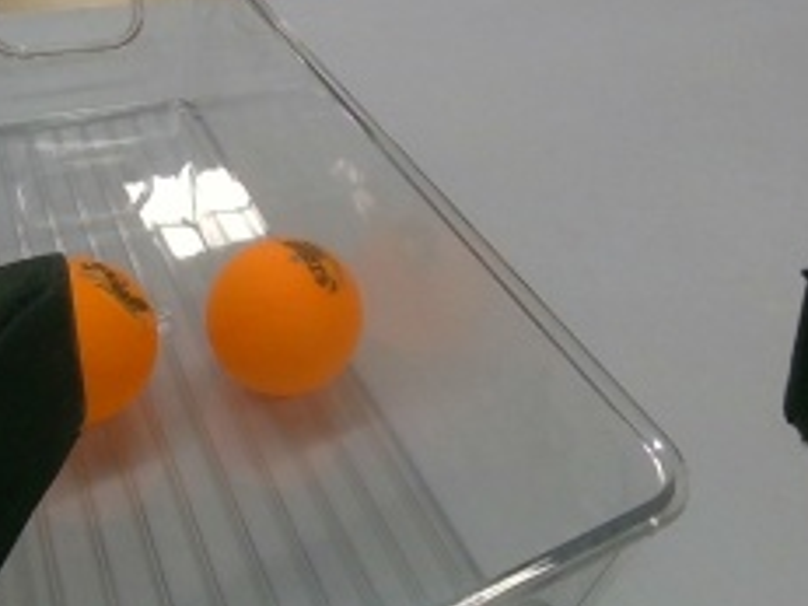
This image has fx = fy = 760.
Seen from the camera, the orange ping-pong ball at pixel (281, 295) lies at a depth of 7.2 in.
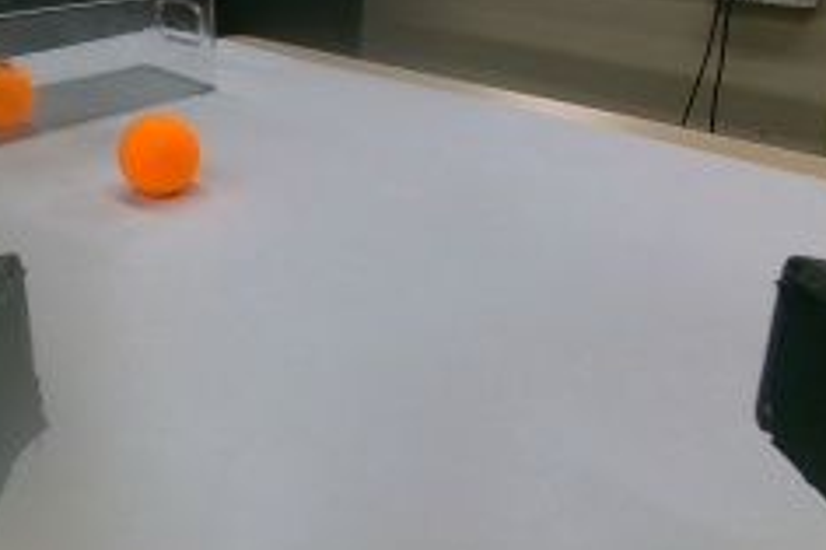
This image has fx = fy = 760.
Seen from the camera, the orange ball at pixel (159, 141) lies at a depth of 14.1 in.
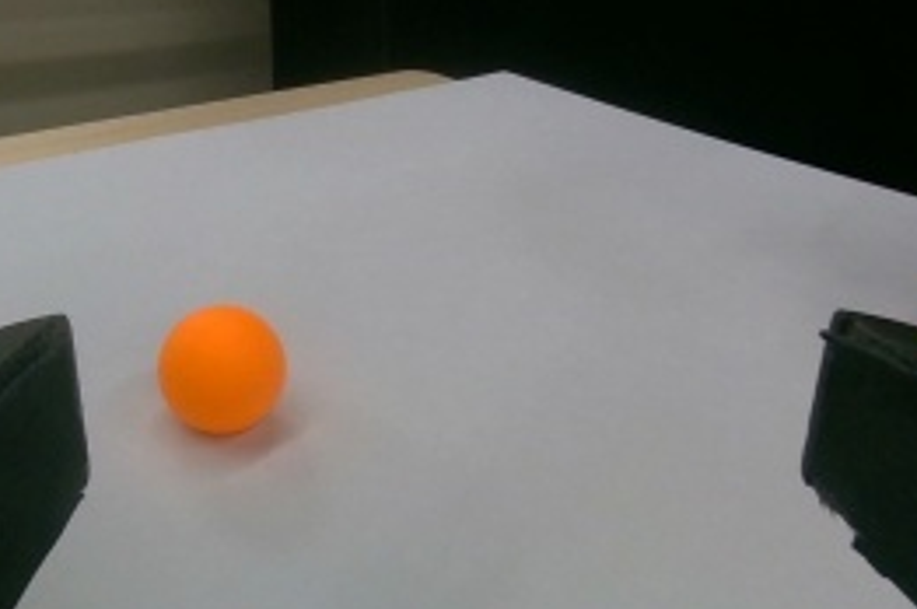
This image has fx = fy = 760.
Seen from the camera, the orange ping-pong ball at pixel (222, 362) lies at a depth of 8.9 in.
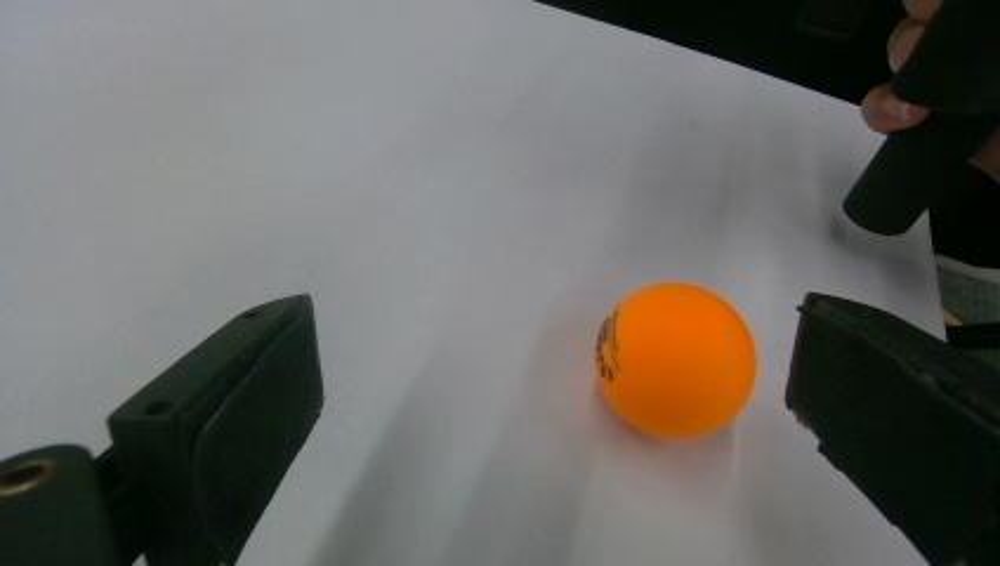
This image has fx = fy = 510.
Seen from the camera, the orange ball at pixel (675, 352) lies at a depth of 4.7 in.
